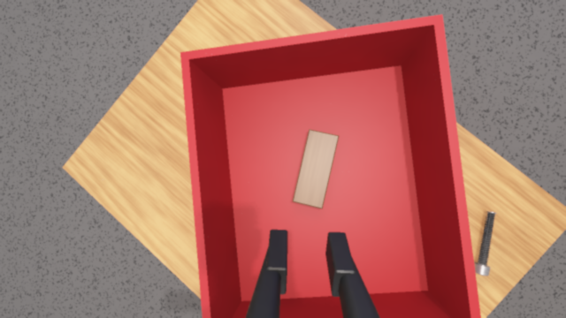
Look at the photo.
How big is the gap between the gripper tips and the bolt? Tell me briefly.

Estimated at 0.227 m.

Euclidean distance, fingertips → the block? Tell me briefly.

Close to 0.161 m.

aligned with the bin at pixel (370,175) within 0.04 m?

no

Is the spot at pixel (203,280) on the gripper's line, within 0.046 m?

no

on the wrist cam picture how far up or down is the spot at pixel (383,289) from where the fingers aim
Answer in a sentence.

Jog 0.146 m down.

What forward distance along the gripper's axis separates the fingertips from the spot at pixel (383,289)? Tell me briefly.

Looks like 0.113 m.

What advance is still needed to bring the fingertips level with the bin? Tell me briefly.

About 0.160 m along the axis.

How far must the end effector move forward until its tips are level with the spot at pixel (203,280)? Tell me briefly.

Around 0.065 m to go.

